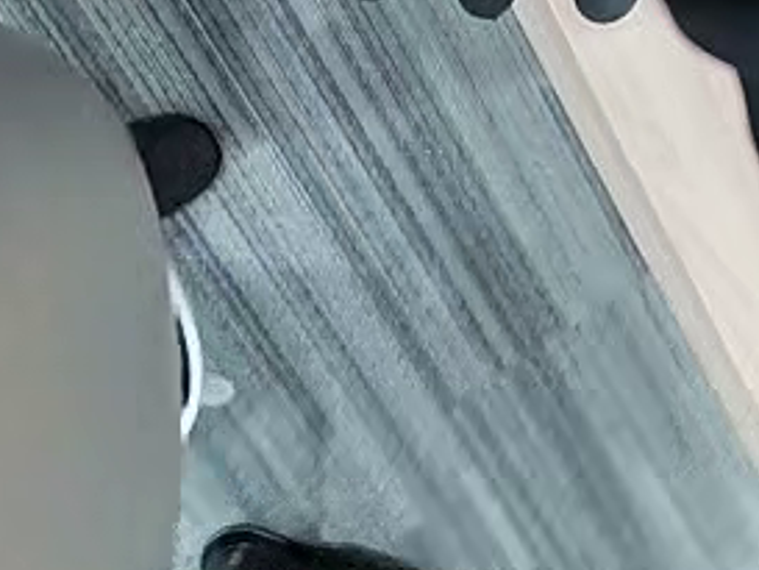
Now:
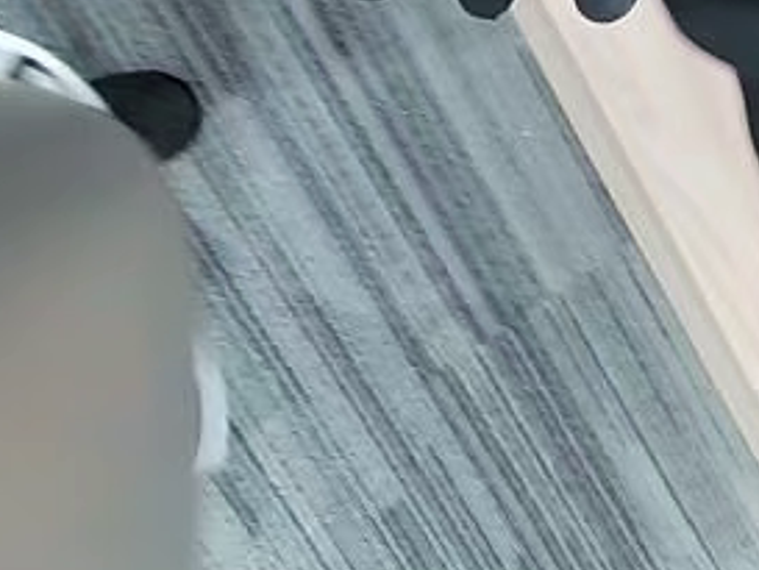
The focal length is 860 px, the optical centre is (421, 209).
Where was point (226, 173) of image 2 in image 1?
[254, 216]
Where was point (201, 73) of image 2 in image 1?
[229, 118]
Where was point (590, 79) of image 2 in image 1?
[612, 122]
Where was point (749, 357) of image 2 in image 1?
out of view
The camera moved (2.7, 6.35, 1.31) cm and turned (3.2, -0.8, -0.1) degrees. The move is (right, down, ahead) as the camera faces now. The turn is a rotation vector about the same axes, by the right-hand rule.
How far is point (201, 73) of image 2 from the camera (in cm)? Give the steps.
Same point in image 1: (229, 118)
Lens distortion: small
Corrected for the turn = (229, 118) rotated by (-3.2, 0.8, 0.1) degrees = (242, 166)
Shift in y = 166 − 73 = 93 px
Pixels from centre = 166 − 209 = -43 px
Depth = (focal length × move down − pixels from centre × move ahead) / shift = (860 × 6.35 − (-43) × 1.31) / 93 = (5461 − (-56.33)) / 93 = 5517.33 / 93 = 59.3 cm
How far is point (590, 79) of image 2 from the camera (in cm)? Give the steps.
Same point in image 1: (612, 122)
Lens distortion: small
Corrected for the turn = (612, 122) rotated by (-3.2, 0.8, 0.1) degrees = (624, 170)
Shift in y = 170 − 79 = 91 px
Pixels from centre = 170 − 209 = -39 px
Depth = (focal length × move down − pixels from centre × move ahead) / shift = (860 × 6.35 − (-39) × 1.31) / 91 = (5461 − (-51.09)) / 91 = 5512.09 / 91 = 60.6 cm
